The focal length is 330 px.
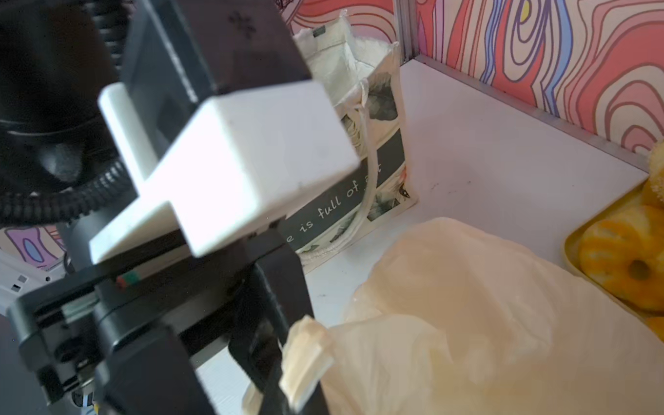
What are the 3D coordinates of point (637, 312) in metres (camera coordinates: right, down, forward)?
(0.316, 0.101, 0.390)

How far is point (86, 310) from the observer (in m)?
0.093

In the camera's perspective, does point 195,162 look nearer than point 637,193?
Yes

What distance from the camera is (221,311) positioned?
0.145 metres

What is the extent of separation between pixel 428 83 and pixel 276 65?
28.45 inches

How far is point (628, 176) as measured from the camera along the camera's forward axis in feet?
1.589

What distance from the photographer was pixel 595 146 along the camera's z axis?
0.534 m

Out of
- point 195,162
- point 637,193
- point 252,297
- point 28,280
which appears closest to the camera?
point 195,162

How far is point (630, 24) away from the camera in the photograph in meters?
0.449

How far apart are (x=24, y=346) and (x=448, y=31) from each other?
793 mm

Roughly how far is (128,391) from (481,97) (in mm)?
696

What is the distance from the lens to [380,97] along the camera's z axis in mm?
389

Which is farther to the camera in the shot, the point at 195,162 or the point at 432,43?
the point at 432,43

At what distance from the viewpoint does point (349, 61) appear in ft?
1.405

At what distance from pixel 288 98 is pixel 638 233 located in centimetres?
46.9

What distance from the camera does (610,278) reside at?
395mm

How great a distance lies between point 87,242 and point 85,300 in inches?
1.17

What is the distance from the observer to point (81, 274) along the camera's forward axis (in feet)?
0.311

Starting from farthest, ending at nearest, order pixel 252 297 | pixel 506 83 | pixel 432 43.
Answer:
pixel 432 43 → pixel 506 83 → pixel 252 297

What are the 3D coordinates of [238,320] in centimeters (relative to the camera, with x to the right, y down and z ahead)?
(-4.2, 4.6, 14.2)

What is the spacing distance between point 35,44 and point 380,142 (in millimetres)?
366

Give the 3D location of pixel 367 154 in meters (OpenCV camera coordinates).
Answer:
(0.039, -0.060, 0.393)
